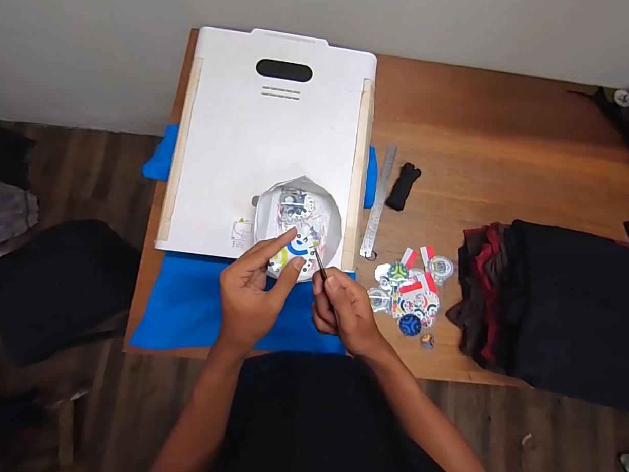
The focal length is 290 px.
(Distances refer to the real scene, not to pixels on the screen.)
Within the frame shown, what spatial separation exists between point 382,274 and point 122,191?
1.52 meters

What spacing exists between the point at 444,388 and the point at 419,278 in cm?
100.0

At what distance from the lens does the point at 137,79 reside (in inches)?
60.89

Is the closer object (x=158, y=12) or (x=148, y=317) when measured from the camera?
(x=148, y=317)

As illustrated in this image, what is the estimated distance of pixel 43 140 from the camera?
1.61 meters

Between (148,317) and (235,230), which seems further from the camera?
(148,317)

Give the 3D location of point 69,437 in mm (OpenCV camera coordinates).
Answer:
(-1002, 823, 1187)

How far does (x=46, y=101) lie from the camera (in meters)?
1.56

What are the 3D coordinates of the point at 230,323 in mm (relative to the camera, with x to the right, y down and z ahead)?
(-95, 100, 330)

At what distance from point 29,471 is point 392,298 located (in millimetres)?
1631

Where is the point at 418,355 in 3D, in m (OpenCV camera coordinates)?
(0.262, 0.302, 0.727)

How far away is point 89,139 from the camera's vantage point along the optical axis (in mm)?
1630

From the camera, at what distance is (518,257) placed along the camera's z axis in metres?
0.64

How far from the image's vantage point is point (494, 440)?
1417mm

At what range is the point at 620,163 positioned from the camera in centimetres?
82.6

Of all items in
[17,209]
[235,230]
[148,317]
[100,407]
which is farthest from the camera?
[17,209]

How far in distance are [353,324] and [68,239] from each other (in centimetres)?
106.6

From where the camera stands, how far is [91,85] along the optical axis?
1.49m

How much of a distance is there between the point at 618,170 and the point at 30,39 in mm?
2250

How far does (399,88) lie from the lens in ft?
2.91

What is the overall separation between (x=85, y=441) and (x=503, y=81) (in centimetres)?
218.2

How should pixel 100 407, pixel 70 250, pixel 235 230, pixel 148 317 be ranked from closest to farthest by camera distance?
pixel 235 230 < pixel 148 317 < pixel 70 250 < pixel 100 407

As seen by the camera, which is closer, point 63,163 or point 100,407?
point 100,407
